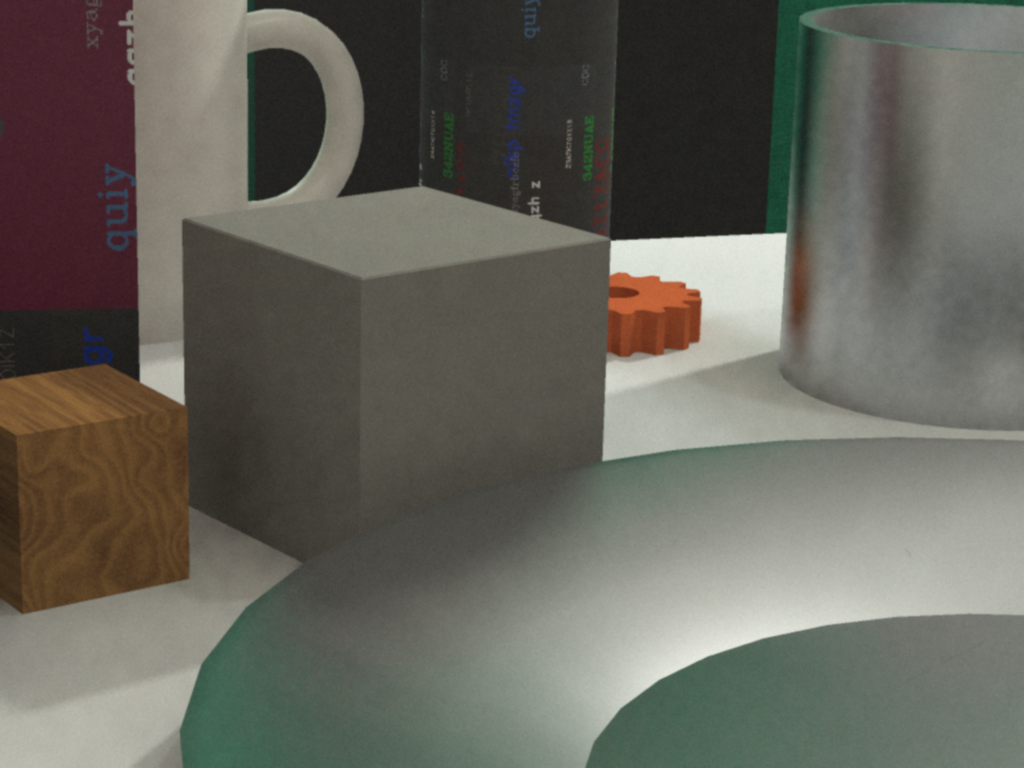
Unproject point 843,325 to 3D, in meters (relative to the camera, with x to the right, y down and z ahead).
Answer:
(0.076, -0.013, 0.536)

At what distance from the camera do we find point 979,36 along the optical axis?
1.926ft

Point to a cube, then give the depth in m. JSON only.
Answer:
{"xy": [384, 358], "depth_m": 0.413}

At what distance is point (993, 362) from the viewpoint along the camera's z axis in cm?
52.2

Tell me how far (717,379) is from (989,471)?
123 mm

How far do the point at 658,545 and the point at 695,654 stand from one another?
3.2 cm

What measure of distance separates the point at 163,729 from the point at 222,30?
0.828 feet

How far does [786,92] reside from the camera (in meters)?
3.17

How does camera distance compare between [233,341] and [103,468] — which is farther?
[233,341]

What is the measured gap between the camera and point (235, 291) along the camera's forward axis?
0.44 m

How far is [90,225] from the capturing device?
44.8 centimetres

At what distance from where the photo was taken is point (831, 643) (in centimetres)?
39.4

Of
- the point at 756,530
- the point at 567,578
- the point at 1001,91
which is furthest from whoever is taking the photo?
the point at 1001,91

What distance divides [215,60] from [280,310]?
0.16 metres

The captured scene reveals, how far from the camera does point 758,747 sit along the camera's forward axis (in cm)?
35.3

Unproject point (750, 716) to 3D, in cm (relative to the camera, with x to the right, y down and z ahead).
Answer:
(3.7, 5.2, 36.4)

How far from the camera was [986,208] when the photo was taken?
51.3 centimetres

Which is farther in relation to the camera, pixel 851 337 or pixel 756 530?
pixel 851 337
